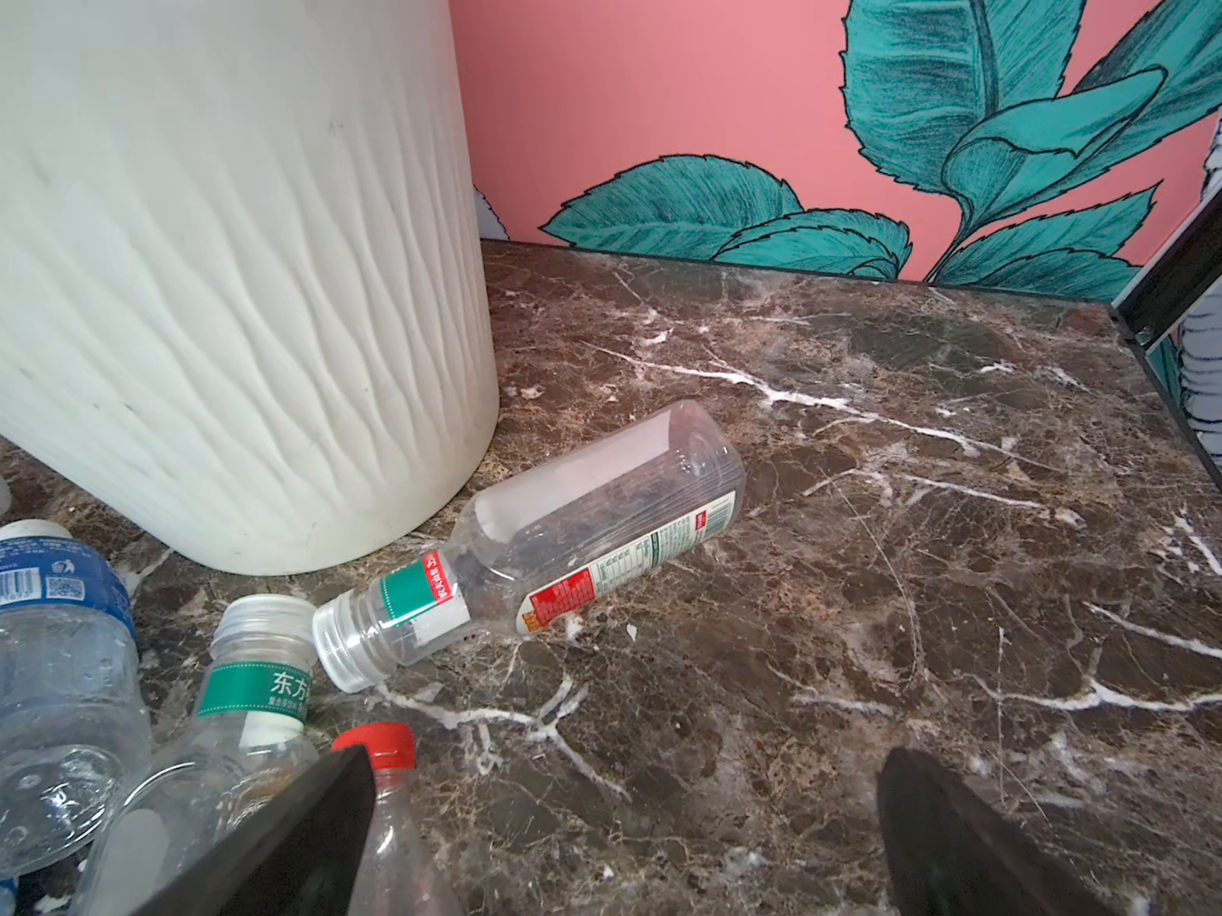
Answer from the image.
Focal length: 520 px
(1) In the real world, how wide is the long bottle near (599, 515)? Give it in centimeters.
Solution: 6.5 cm
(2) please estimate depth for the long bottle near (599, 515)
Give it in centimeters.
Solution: 24.2 cm
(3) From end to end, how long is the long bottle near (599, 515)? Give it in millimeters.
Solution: 201 mm
